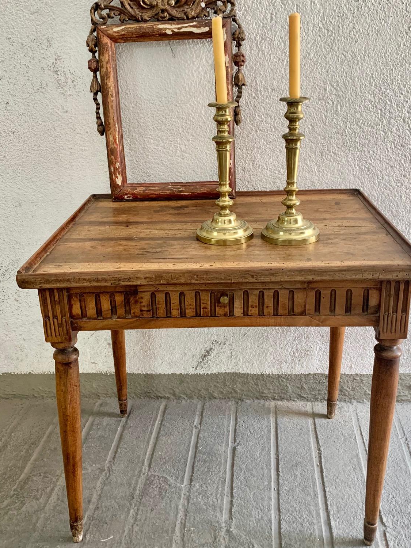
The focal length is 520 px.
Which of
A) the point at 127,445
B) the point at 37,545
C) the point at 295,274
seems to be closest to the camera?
the point at 295,274

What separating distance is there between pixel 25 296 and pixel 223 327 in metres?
0.74

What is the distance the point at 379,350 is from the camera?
1254 mm

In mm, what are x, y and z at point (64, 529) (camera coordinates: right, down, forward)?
(-404, 729, 1516)

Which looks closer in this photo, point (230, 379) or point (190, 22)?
point (190, 22)

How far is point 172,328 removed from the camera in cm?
184

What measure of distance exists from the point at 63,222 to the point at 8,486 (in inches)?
34.5

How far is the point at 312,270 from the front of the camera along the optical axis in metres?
1.14

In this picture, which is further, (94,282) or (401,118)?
(401,118)

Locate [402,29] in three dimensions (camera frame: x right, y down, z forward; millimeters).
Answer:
(592, -735, 1555)

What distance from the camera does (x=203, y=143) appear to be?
5.62ft

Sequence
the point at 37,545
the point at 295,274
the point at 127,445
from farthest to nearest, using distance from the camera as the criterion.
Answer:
1. the point at 127,445
2. the point at 37,545
3. the point at 295,274

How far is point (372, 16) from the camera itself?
1548 millimetres

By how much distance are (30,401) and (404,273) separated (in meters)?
1.56

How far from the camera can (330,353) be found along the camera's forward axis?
1830mm

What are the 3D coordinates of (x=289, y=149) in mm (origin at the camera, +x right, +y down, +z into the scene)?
(208, -309, 1293)

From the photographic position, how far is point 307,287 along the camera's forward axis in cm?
119

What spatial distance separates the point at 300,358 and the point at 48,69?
133 cm

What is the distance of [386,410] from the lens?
4.21 ft

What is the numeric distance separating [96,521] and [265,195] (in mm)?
1102

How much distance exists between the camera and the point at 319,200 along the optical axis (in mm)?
1612

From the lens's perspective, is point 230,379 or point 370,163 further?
point 230,379

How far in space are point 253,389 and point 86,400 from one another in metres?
0.66
